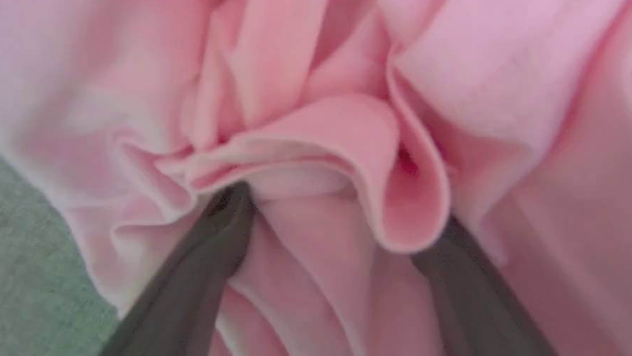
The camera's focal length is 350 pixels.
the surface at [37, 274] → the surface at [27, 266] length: 0.4 cm
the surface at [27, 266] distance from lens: 10.1 cm
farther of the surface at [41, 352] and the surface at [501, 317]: the surface at [41, 352]
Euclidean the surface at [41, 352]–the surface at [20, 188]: 5.1 cm
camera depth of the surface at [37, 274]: 10.2 cm
